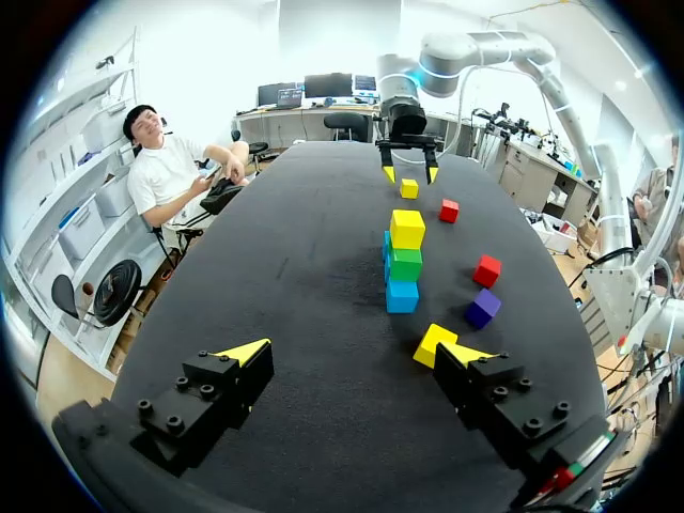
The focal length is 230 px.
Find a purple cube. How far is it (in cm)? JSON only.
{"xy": [481, 312], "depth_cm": 22.0}
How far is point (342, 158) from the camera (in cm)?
59.9
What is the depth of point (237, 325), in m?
0.226
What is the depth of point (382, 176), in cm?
51.2
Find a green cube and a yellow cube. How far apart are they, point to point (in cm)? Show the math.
Green cube: pixel (404, 261), depth ≈ 22.3 cm
Yellow cube: pixel (407, 227), depth ≈ 21.7 cm
Gap in the image plane ≈ 3.4 cm
Depth gap = 22.3 − 21.7 = 0.6 cm
Straight-line distance = √(gap in the image plane² + depth gap²) = √(3.4² + 0.6²) = 3.5 cm
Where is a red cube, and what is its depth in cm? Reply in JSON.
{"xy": [487, 271], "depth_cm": 26.4}
